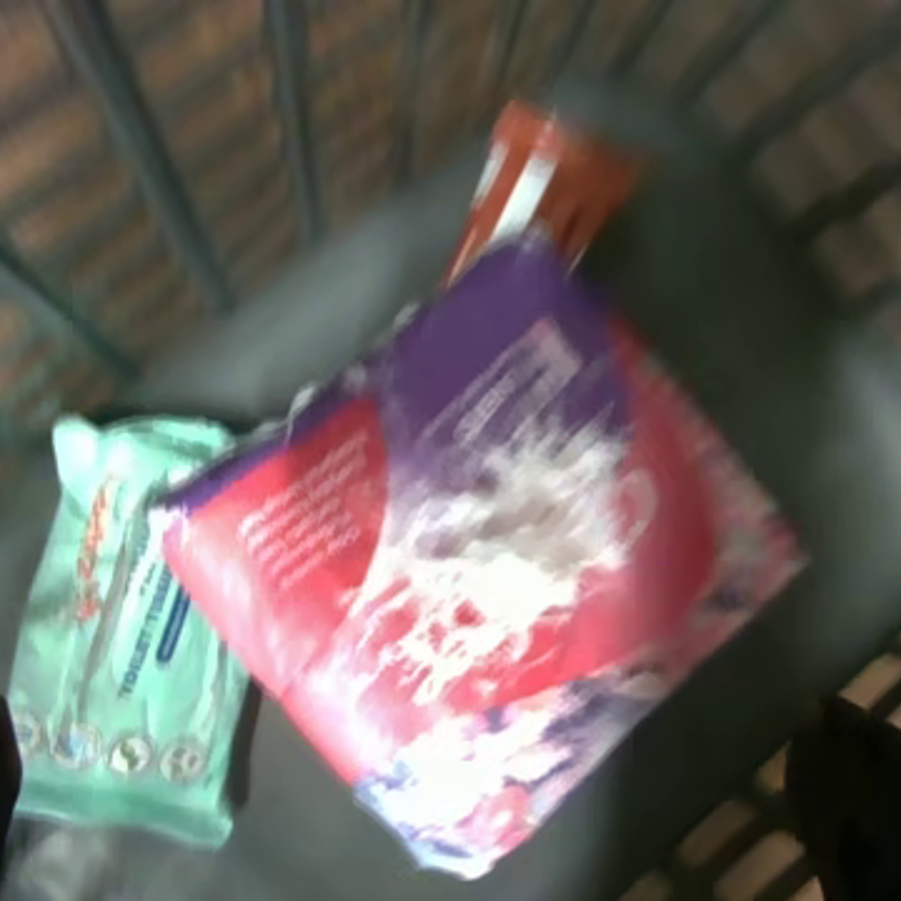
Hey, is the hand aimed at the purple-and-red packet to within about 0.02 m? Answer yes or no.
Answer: No.
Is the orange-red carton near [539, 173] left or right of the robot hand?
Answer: right
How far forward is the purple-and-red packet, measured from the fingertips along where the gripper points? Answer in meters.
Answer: 0.095
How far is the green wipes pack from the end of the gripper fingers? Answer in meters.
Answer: 0.158
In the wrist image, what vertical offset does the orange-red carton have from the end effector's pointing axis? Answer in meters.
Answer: up 0.035
